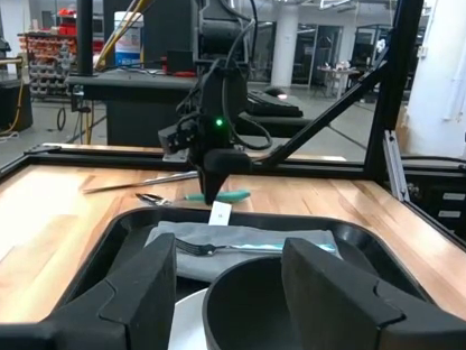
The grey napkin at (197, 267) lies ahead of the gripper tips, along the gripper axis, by 263 millimeters.
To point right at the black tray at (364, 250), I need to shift 216 millimeters right and 194 millimeters down.
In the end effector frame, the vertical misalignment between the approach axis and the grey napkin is 174 millimeters down.
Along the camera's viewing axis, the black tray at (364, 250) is 491 millimeters out.
